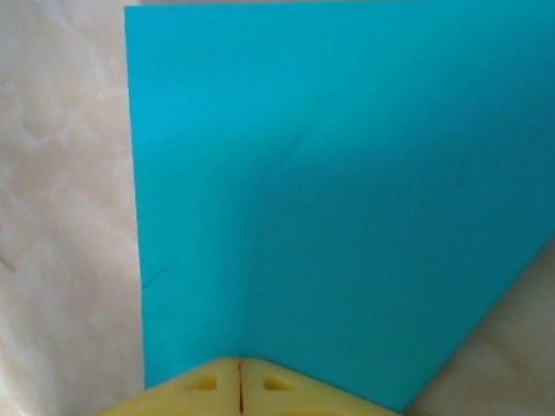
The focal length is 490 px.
What distance separates the paper at 336,169 from the camera? Round it. Say it as you would aloud.
Seven centimetres.

Please compute the straight-line distance between the spot at pixel 216,406 and the paper at 336,169. Round it. Say it as you would aloud.
Four centimetres.

Find the depth of the spot at pixel 216,406. Round it. Say it as you would aloud.
Seven centimetres.

the depth at the spot at pixel 19,247? Round it. Say it as you would aloud.
Fourteen centimetres.

Find the distance between the spot at pixel 529,153 and the camera. Round it. Say it as you would aloud.
Five centimetres.

Camera distance of the spot at pixel 443,260? Round it. Say it as you would aloud.
Six centimetres.

